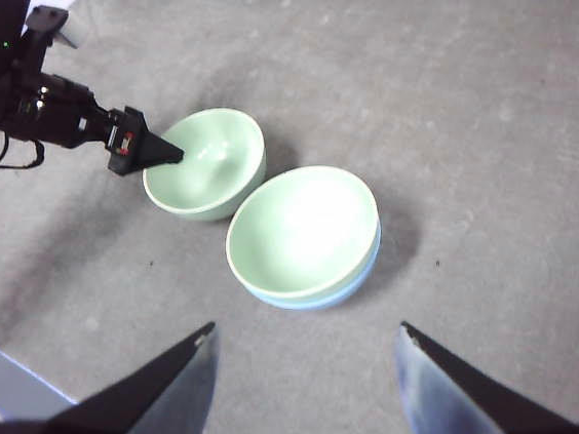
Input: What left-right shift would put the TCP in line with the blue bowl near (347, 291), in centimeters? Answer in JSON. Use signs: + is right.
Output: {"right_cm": 3.2}
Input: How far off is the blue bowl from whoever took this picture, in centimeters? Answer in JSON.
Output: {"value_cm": 38.8}
